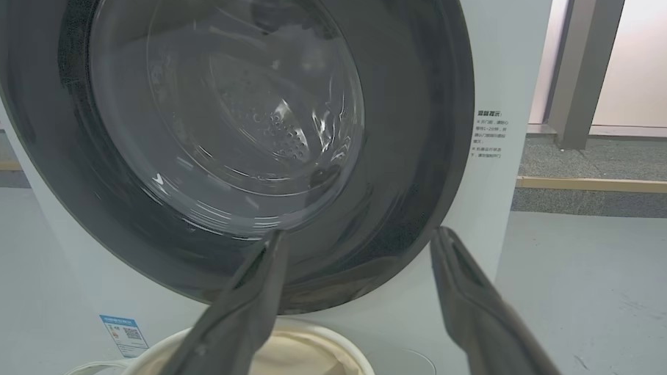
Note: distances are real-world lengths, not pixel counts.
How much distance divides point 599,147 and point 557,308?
68.3cm

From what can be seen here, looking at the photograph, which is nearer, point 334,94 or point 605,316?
point 334,94

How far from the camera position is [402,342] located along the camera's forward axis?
489 millimetres

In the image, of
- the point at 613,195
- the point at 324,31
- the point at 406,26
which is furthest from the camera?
the point at 613,195

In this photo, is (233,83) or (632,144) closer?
(233,83)

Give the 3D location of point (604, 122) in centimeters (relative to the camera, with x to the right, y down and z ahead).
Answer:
(91.9, -22.0, 115.7)

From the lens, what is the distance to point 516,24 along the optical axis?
293 mm

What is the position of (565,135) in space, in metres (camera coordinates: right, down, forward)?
(0.740, -0.166, 1.099)

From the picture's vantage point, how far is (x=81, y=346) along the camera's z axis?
0.719 meters

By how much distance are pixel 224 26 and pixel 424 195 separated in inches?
10.38

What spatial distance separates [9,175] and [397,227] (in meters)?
1.527

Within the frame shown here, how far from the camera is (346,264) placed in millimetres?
394

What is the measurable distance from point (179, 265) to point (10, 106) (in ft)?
0.809

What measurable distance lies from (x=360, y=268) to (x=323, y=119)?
0.166 m

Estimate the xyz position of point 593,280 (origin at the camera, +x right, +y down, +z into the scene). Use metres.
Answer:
(0.580, 0.210, 0.764)

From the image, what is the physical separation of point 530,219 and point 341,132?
0.826 metres

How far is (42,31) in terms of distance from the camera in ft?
1.185

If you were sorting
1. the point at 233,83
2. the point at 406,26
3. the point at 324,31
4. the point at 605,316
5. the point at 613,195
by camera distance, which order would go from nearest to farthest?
the point at 406,26
the point at 324,31
the point at 233,83
the point at 605,316
the point at 613,195

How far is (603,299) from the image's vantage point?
71.4 cm

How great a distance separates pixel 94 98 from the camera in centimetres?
41.0

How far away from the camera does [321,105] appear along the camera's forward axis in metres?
0.391

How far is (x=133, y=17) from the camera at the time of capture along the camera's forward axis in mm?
371

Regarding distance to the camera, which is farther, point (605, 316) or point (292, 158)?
point (605, 316)
